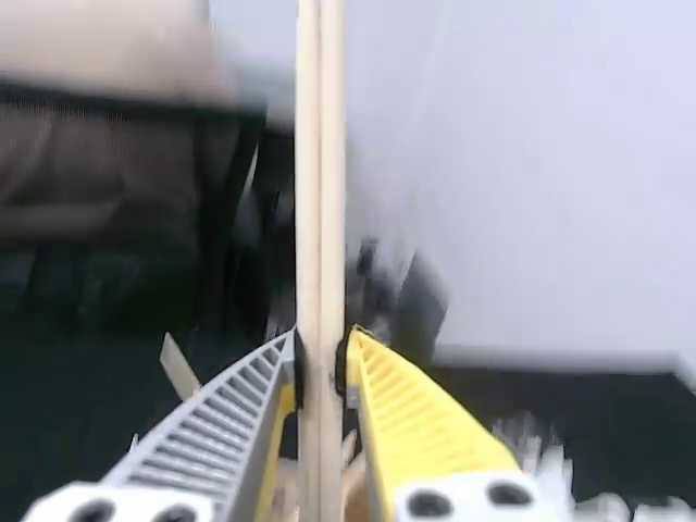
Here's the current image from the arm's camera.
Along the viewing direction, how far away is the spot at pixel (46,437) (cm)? 45.1 cm
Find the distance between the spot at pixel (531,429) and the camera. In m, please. 0.596 m
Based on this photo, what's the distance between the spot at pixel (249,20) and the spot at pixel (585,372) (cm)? 140.8 cm
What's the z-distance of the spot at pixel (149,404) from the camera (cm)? 51.3 cm
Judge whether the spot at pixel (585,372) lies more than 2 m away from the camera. no
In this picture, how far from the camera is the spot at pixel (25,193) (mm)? 685 mm
